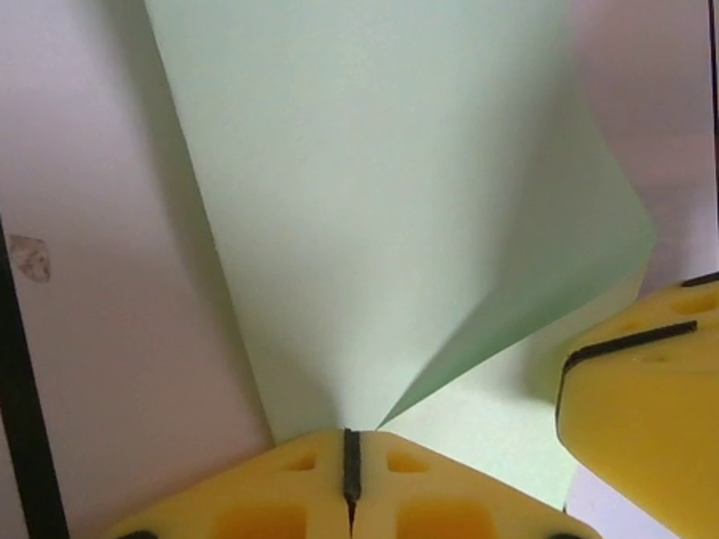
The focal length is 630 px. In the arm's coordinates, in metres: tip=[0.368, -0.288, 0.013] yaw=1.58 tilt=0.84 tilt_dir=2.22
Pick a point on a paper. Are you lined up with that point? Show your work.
Paper: pixel (362, 134)
Going straight down, the gripper lands at: (337, 457)
Gap right in the image ~ 0.003 m
Gap up in the image ~ 0.049 m
Image right, in the arm's axes = (cos(yaw), sin(yaw)) = (cos(1.58), sin(1.58)) = (-0.009, 1.000)
Image up, in the arm's axes = (-sin(yaw), cos(yaw)) = (-1.000, -0.009)
Move = gap right * image right + gap up * image up = 0.003 * (-0.009, 1.000) + 0.049 * (-1.000, -0.009) = (-0.049, 0.003) m
Goal = tip + move = (0.368, -0.288) + (-0.049, 0.003) = (0.319, -0.285) m
Distance to move = sqrt((-0.049)**2 + 0.003**2) = 0.049 m
Lined up (within 0.02 m)? 0.049 >= 0.02, so no
